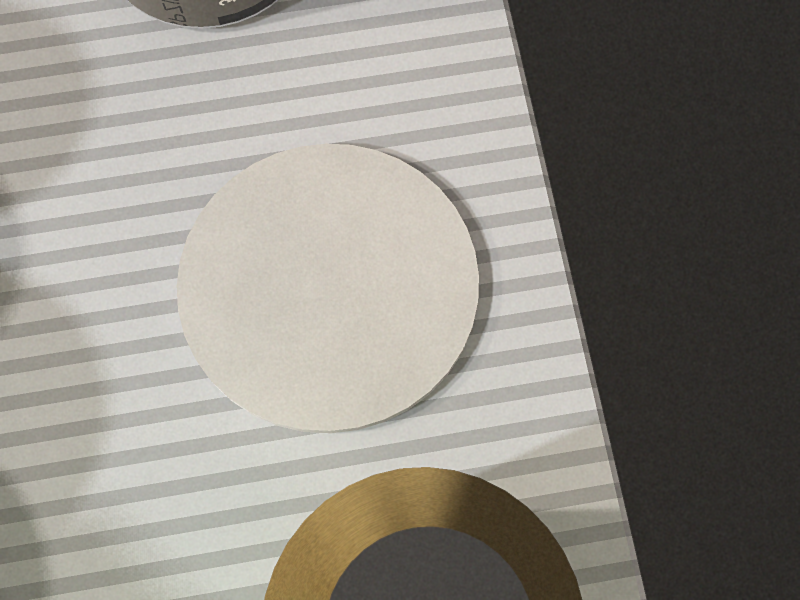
How far is the coaster at pixel 328,288 to point 377,420?
[A] 12.7 cm [B] 5.9 cm [C] 4.0 cm [D] 8.7 cm
[C] 4.0 cm
which one is more distant point 533,550 or point 377,420
[A] point 377,420 [B] point 533,550
[A] point 377,420
Give me the depth of the coaster at pixel 328,288.
[A] 28.6 cm [B] 41.9 cm
[A] 28.6 cm
Compare point 319,532 with point 226,161: which one is closer to the camera?
[A] point 226,161 [B] point 319,532
[B] point 319,532
If I'm looking through this camera, how far away is point 358,354?
[A] 14.0 cm [B] 28.0 cm [C] 56.1 cm [D] 7.0 cm
[B] 28.0 cm
need distance point 358,354 to point 226,161
[A] 1.9 cm [B] 14.4 cm [C] 3.7 cm [D] 7.3 cm
[D] 7.3 cm
Range to point 346,475?
[A] 13.8 cm [B] 107.9 cm [C] 27.4 cm [D] 54.4 cm
[C] 27.4 cm
Quick one: depth of point 204,233?
[A] 61.8 cm [B] 6.5 cm [C] 29.1 cm [D] 13.7 cm
[C] 29.1 cm
